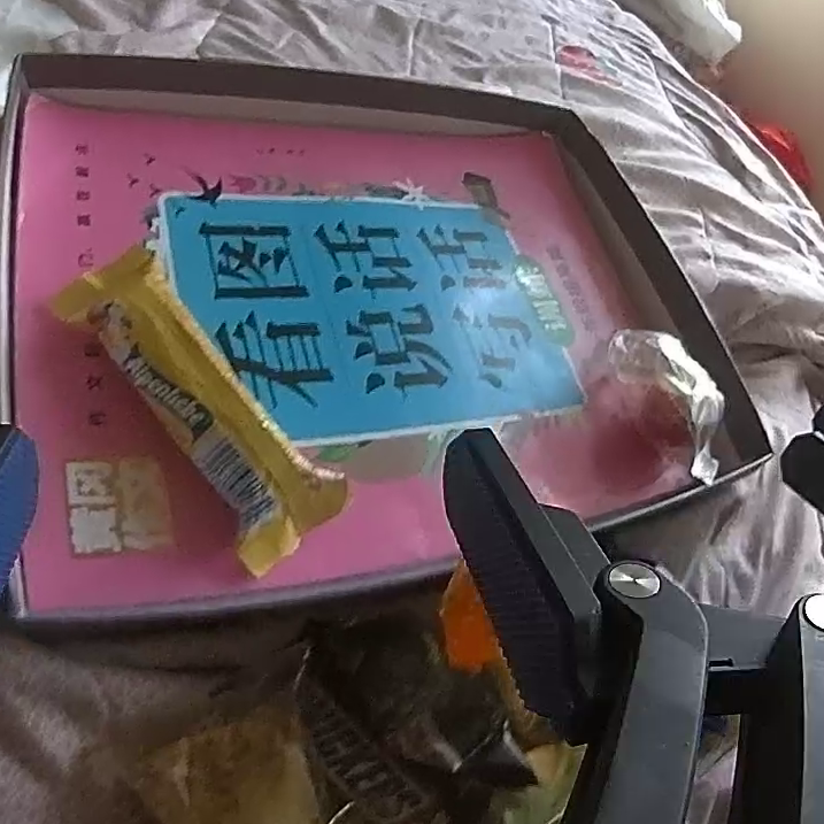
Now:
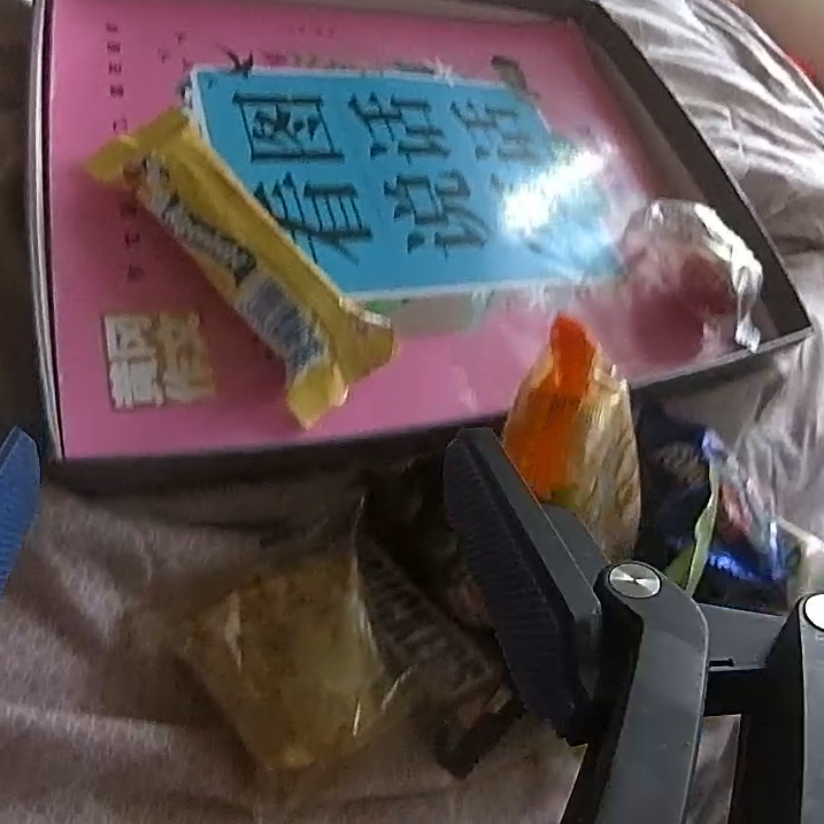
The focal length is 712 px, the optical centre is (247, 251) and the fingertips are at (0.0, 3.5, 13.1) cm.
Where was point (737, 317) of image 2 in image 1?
[695, 449]
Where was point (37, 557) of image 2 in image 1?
[0, 699]
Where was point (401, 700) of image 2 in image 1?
out of view
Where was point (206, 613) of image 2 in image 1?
[157, 754]
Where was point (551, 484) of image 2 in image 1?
[485, 657]
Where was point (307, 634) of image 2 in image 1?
[250, 778]
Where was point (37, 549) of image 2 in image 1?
[0, 693]
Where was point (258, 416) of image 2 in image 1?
[211, 566]
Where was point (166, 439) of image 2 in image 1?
[123, 588]
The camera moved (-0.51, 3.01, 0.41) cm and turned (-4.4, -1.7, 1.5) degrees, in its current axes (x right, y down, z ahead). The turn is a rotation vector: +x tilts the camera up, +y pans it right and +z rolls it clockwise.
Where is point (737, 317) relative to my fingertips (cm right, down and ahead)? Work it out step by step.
Match in image 1: (695, 449)
Lens distortion: too large to triangulate
Depth by eye ~ 22.8 cm
Right of the camera ~ 19.1 cm
Down from the camera ~ 2.6 cm
Offset = (right, down, depth) - fingertips = (19.1, 2.6, 22.8) - (0.0, 3.5, 13.1) = (19.1, -0.9, 9.7) cm
Would the fingertips close on that exact spot? no
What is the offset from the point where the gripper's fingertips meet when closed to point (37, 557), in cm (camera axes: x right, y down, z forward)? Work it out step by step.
Match in image 1: (0, 699)
Lens distortion: too large to triangulate
Depth by eye ~ 14.8 cm
Right of the camera ~ -4.8 cm
Down from the camera ~ 7.0 cm
Offset = (right, down, depth) - fingertips = (-4.8, 7.0, 14.8) - (0.0, 3.5, 13.1) = (-4.8, 3.5, 1.7) cm
Would the fingertips close on that exact spot? no
